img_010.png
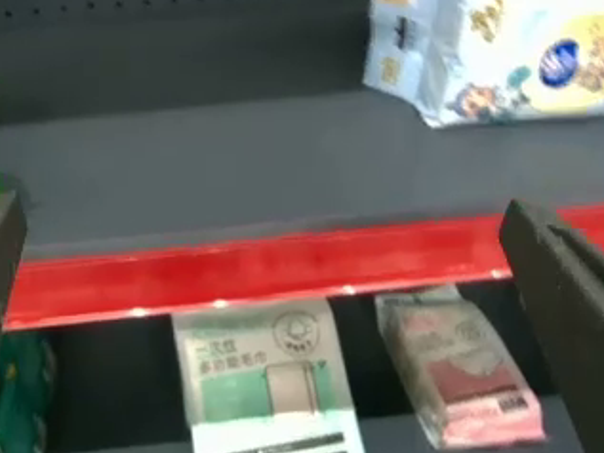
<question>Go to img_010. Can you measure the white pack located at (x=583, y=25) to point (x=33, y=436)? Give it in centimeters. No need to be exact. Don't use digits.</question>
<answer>sixty-two centimetres</answer>
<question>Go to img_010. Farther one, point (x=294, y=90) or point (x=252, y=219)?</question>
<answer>point (x=294, y=90)</answer>
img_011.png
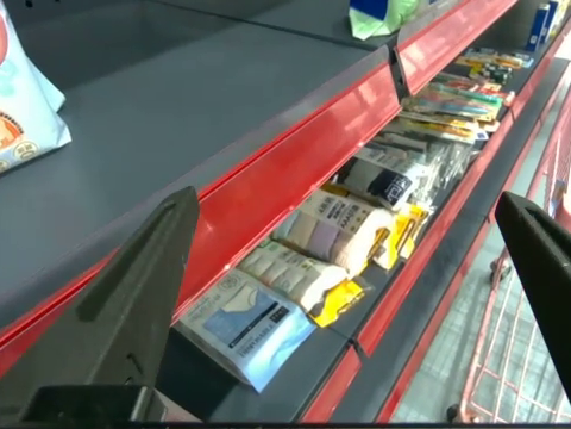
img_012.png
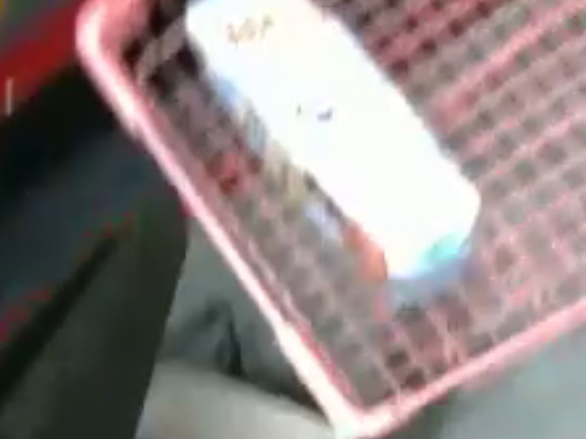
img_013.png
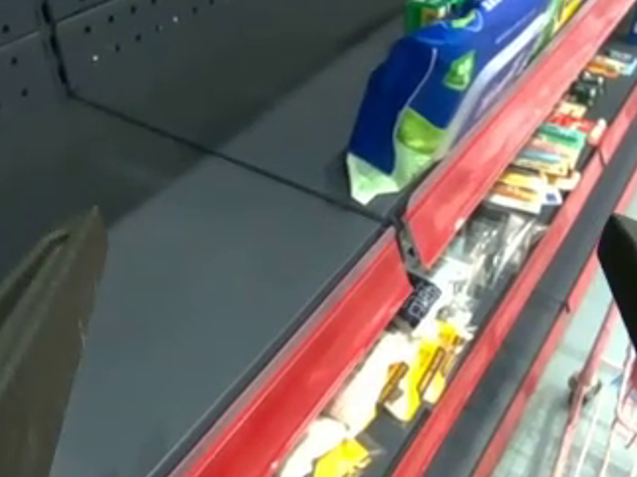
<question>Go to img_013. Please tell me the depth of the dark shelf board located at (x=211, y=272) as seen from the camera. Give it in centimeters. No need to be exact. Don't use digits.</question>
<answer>thirty-six centimetres</answer>
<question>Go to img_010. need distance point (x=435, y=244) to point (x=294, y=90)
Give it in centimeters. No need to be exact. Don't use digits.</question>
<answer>seventeen centimetres</answer>
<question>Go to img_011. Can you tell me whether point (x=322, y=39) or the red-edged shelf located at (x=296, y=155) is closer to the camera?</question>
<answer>the red-edged shelf located at (x=296, y=155)</answer>
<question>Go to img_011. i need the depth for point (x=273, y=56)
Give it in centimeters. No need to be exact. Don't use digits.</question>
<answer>twenty-nine centimetres</answer>
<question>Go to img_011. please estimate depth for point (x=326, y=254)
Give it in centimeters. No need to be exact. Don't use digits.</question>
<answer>sixty-four centimetres</answer>
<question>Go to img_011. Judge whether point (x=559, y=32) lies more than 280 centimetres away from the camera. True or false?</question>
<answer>false</answer>
